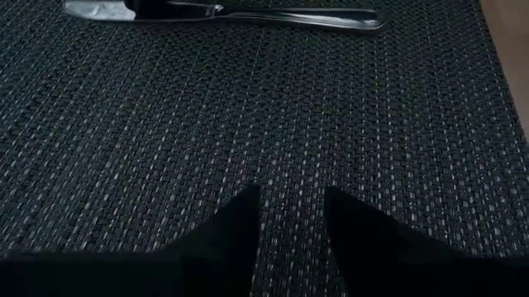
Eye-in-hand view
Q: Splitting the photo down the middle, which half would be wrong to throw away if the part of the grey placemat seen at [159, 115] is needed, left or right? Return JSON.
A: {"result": "left"}
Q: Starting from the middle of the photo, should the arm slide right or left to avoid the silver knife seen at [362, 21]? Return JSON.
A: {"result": "left"}
